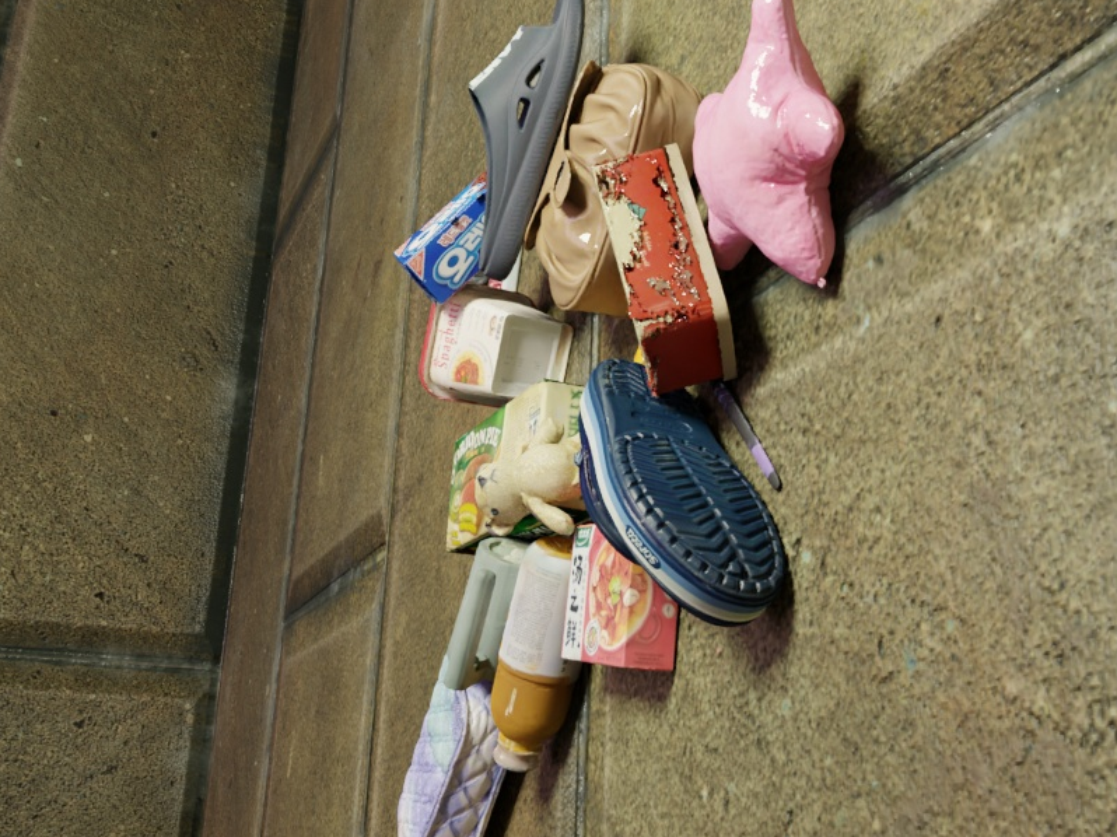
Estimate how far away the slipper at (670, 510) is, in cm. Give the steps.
Opposite edges: (589, 376), (759, 616)
Actual size parallel to the image plane: about 19.7 cm
Size in pixels = sqrt((759 - 589)^2 + (616 - 376)^2) = 294 px
Focal length: about 1280 px
Distance from the camera = focal length * actual size / size in pixels = 1280 * 19.7 / 294 = 85.8 cm
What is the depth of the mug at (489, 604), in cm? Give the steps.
Opposite edges: (503, 537), (461, 689)
Actual size parallel to the image plane: about 13.4 cm
Size in pixels = sqrt((503 - 461)^2 + (689 - 537)^2) = 158 px
Distance from the camera = focal length * actual size / size in pixels = 1280 * 13.4 / 158 = 108.6 cm
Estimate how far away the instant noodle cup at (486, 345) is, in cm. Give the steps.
Opposite edges: (423, 346), (570, 346)
Actual size parallel to the image plane: about 14.0 cm
Size in pixels = 570 - 423 = 147 px
Distance from the camera = focal length * actual size / size in pixels = 1280 * 14.0 / 147 = 121.9 cm
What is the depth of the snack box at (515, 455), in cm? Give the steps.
Opposite edges: (533, 385), (533, 538)
Actual size parallel to the image plane: about 13.9 cm
Size in pixels = 538 - 385 = 153 px
Distance from the camera = focal length * actual size / size in pixels = 1280 * 13.9 / 153 = 116.3 cm
